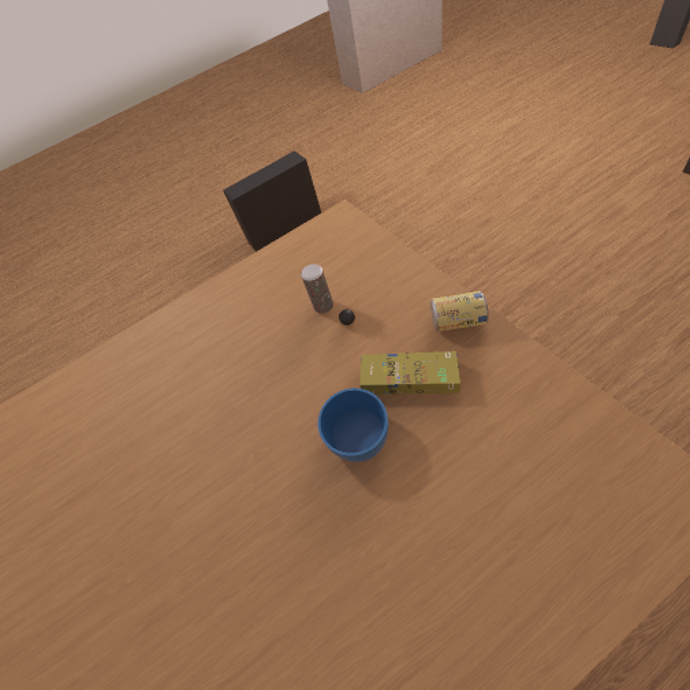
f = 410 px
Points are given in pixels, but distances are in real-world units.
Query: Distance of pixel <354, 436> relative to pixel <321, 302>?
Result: approximately 33.4 cm
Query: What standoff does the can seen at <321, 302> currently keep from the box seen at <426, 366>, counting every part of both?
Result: approximately 18.2 cm
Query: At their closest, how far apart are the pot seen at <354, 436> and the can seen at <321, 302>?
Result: approximately 26.0 cm
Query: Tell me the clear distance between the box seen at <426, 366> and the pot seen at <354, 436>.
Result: approximately 2.2 cm
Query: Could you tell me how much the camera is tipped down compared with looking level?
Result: approximately 55°
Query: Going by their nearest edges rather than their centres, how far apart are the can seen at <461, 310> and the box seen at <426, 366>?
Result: approximately 6.2 cm
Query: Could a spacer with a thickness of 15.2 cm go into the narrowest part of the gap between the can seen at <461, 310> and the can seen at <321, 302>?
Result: yes
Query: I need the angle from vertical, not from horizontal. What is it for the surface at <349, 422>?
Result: approximately 90°
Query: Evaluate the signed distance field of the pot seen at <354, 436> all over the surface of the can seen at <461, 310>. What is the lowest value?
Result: approximately 21.7 cm
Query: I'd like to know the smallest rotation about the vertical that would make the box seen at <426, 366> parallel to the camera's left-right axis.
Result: approximately 4°
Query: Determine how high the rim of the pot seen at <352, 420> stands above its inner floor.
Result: approximately 6.6 cm
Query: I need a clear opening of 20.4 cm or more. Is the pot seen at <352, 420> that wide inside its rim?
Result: no
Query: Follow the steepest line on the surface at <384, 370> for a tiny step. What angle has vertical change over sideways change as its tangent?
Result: approximately 0°
